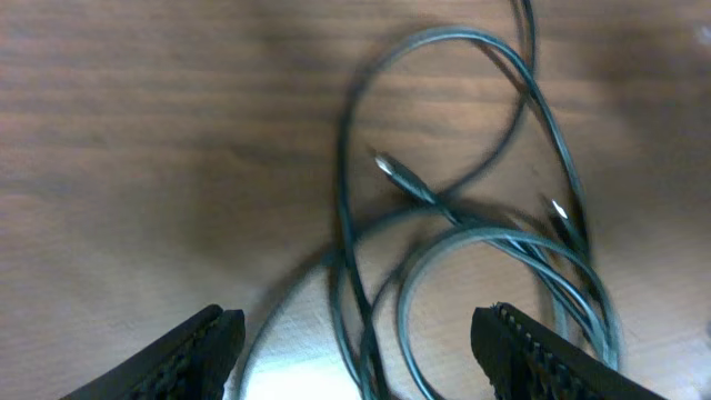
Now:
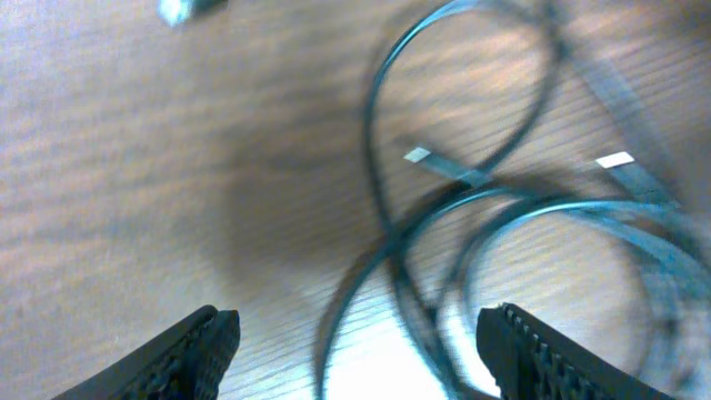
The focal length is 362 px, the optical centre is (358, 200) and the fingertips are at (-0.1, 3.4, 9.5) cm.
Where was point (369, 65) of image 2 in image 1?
[355, 74]
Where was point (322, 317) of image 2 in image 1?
[260, 303]
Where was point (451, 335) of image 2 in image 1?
[383, 331]
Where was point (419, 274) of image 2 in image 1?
[363, 273]
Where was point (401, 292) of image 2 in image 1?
[342, 288]
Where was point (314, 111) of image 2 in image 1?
[293, 109]
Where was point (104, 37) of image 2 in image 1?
out of view
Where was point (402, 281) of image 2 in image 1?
[346, 278]
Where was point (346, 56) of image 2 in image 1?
[333, 61]
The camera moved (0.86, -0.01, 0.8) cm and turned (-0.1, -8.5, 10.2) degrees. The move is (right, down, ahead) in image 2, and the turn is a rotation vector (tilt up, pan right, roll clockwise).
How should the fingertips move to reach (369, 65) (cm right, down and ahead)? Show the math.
Match in image 1: (355, 74)
Lens distortion: small
Without the rotation = (355, 74) rotated by (0.1, 8.5, -10.2) degrees = (386, 70)
Disparity in x = 386 - 369 = 17 px
Pixels from centre = 386 - 358 = 28 px
Depth = (focal length · move right - pixels from centre · move ahead) / disparity = (362 · 0.86 - 28 · 0.8) / 17 = (311.32 - 22.4) / 17 = 288.92 / 17 = 17.0 cm
Right of the camera = (x - centre x) · depth / focal length = (369 - 358) · 17.0 / 362 = 0.5 cm
Down from the camera = (y - centre y) · depth / focal length = (65 - 200) · 17.0 / 362 = -6.3 cm
Offset = (right, down, depth) - fingertips = (0.5, -6.3, 17.0) - (-0.1, 3.4, 9.5) = (0.6, -9.7, 7.5) cm
Between the fingers? no
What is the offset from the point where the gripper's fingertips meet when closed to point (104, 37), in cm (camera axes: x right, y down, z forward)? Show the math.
Match in image 1: out of view, so can't triangulate
Depth ≈ 17.0 cm
Right of the camera ≈ -12.1 cm
Down from the camera ≈ -7.8 cm
Offset = (right, down, depth) - fingertips = (-12.1, -7.8, 17.0) - (-0.1, 3.4, 9.5) = (-12.0, -11.2, 7.5) cm
Between the fingers? no
